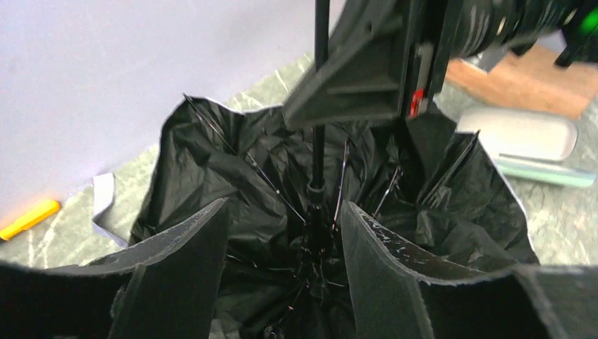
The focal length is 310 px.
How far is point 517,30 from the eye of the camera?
197 mm

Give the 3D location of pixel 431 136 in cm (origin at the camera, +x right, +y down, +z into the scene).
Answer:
(14.5, -3.8, 32.9)

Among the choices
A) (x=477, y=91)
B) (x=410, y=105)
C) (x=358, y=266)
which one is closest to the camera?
(x=358, y=266)

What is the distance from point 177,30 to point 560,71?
2.365 ft

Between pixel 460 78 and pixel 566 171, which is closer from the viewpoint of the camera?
pixel 566 171

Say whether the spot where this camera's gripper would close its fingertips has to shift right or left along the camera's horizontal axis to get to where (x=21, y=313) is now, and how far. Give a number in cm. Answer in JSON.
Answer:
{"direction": "left", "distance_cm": 3.1}

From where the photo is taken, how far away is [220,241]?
0.13 meters

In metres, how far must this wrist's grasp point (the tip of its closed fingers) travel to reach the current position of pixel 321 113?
0.09

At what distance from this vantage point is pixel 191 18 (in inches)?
18.23

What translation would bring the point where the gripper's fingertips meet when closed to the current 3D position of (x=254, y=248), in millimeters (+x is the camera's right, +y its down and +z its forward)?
(-48, 76, 222)

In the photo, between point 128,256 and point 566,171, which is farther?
point 566,171

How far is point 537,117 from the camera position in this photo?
0.51 meters

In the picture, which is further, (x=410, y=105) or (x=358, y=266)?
(x=410, y=105)

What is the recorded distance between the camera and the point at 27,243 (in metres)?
0.46

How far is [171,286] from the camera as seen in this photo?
0.08m

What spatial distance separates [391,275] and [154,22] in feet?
1.59

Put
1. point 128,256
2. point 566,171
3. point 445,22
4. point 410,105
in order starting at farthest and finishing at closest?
point 566,171 > point 410,105 > point 445,22 > point 128,256

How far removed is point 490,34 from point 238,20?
1.420 feet

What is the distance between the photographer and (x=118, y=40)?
0.41 meters

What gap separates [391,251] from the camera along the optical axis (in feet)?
0.28

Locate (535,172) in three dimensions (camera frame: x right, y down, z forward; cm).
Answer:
(37.5, 0.2, 47.6)

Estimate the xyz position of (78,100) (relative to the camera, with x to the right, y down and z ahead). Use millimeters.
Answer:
(-311, -100, 426)

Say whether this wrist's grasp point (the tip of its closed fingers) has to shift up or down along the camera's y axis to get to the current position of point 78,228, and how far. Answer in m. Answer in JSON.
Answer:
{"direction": "down", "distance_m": 0.072}

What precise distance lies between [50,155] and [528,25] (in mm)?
578

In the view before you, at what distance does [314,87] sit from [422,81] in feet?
0.23

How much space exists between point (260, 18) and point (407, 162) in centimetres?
38.7

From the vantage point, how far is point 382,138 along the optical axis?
1.166 feet
